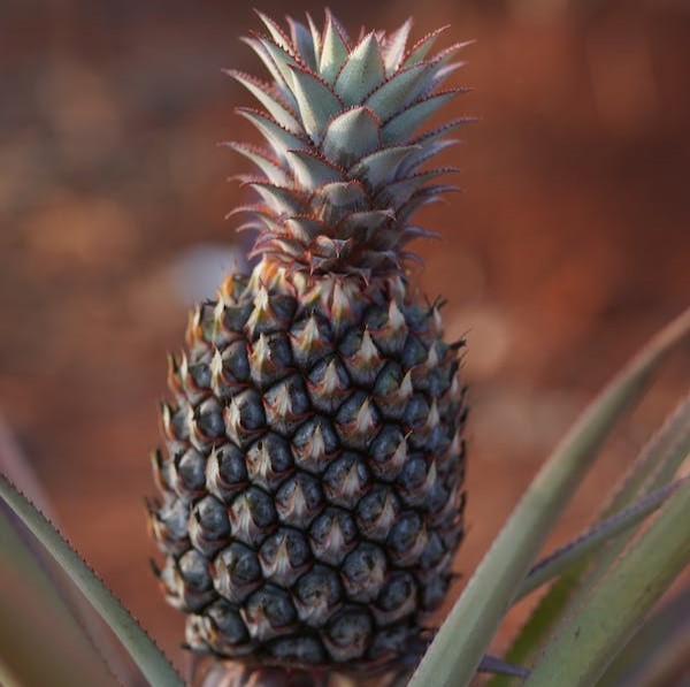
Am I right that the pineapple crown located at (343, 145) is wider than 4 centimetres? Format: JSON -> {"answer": true}
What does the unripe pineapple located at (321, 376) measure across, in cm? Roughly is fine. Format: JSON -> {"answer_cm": 11}
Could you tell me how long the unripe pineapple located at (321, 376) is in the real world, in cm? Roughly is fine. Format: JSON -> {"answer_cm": 25}
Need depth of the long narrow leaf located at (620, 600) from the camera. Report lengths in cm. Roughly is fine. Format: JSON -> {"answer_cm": 53}
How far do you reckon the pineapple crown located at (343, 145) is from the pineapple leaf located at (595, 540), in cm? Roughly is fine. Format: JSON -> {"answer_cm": 18}
